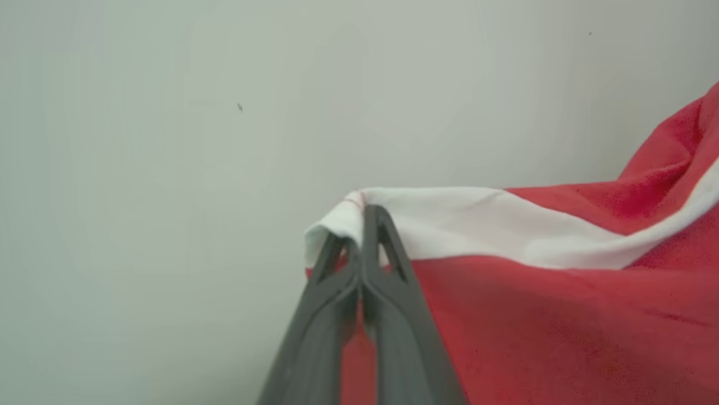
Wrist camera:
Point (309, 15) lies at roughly forty-seven centimetres from the camera.
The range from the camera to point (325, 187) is fifty-three centimetres.
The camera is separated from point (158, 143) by forty-two centimetres.
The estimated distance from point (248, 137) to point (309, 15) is fifteen centimetres.
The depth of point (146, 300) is forty-five centimetres.
